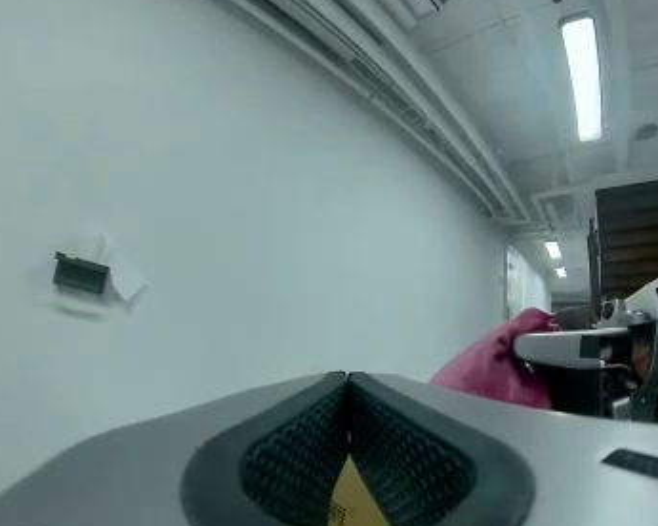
Is the spot at pixel <226, 370> or is the spot at pixel <597, 170> the farther one from the camera? Answer: spot at pixel <597, 170>
Depth comparison between the spot at pixel <349, 353> and the spot at pixel <536, 187>: which is farther? Answer: spot at pixel <536, 187>
which one is more distant the spot at pixel <330, 63> or the spot at pixel <411, 100> Answer: spot at pixel <411, 100>
At what distance from the camera does the spot at pixel <300, 372> appear? Report lengths in cm. No need to be exact. Leave out the unit. Answer: 134
How long would a straight line from the spot at pixel <597, 170> to the spot at pixel <300, 372> be? Report lengths in cm. No need to be exact. Leave out the unit. Answer: 349
